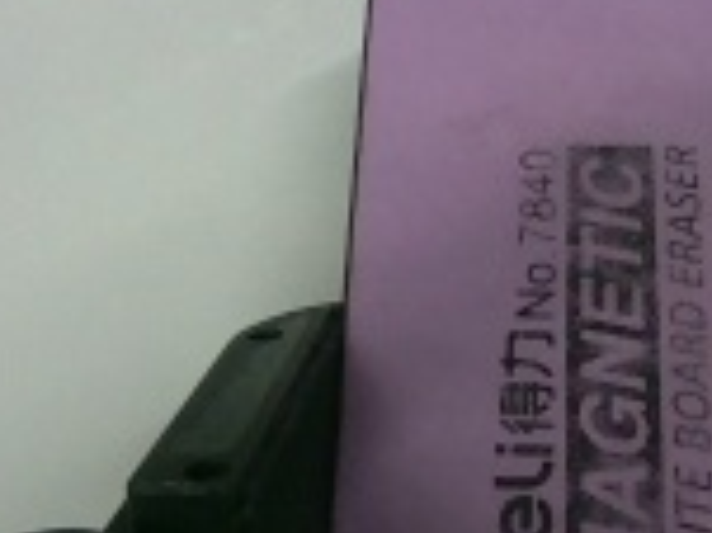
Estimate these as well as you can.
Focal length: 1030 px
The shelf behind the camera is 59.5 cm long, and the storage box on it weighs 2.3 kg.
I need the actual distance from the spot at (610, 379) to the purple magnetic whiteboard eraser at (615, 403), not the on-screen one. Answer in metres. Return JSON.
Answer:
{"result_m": 0.002}
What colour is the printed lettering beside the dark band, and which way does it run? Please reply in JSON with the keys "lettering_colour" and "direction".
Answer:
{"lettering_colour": "black", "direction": "sideways, reading from bottom to top"}
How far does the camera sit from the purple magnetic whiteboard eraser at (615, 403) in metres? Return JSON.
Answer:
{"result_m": 0.084}
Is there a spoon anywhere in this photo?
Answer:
No, there's no spoon in view.
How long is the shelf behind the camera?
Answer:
59.5 cm
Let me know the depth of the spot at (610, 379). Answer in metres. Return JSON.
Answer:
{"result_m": 0.084}
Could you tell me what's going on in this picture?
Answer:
A purple magnetic whiteboard eraser with dark printing fills the right side of the view, partly cut off by the edges. A black part, probably one of the gripper's fingers, sits against its left side. Behind them is a plain, pale surface.
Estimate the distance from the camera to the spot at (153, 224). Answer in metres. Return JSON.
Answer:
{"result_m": 0.150}
